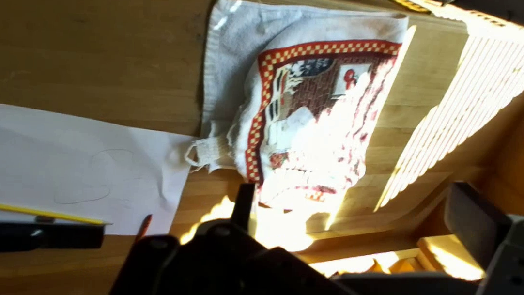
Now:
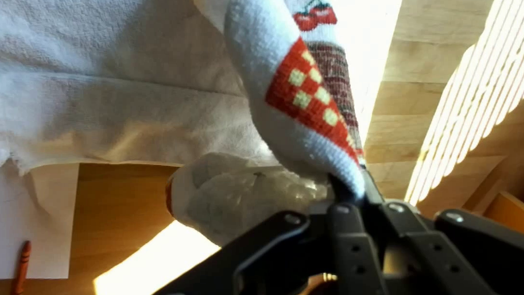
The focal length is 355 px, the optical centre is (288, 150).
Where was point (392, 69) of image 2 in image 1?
[381, 120]
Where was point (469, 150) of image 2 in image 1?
[428, 168]
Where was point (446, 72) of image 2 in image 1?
[416, 121]
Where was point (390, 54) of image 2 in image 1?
[381, 112]
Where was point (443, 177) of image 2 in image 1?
[408, 184]
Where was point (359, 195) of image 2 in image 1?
moved
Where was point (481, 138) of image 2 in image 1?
[437, 161]
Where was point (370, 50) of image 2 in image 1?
[369, 112]
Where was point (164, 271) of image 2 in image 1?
hidden
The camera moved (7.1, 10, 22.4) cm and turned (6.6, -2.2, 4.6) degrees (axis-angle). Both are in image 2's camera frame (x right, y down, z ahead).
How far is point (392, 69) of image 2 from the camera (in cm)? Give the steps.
Match in image 1: (381, 120)
Lens distortion: small
Corrected for the turn = (381, 120) rotated by (-6.6, 2.2, -4.6) degrees = (394, 153)
Parallax in y = 153 - 69 = 84 px
Pixels from centre = 153 - 150 = 3 px
Depth = (focal length * move down - pixels from centre * move ahead) / parallax = (355 * 10 - 3 * 22.4) / 84 = (3550 - 67.2) / 84 = 3482.8 / 84 = 41.5 cm
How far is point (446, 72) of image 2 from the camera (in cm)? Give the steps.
Match in image 1: (416, 121)
Lens distortion: small
Corrected for the turn = (416, 121) rotated by (-6.6, 2.2, -4.6) degrees = (430, 151)
Parallax in y = 151 - 72 = 79 px
Pixels from centre = 151 - 150 = 1 px
Depth = (focal length * move down - pixels from centre * move ahead) / parallax = (355 * 10 - 1 * 22.4) / 79 = (3550 - 22.4) / 79 = 3527.6 / 79 = 44.7 cm
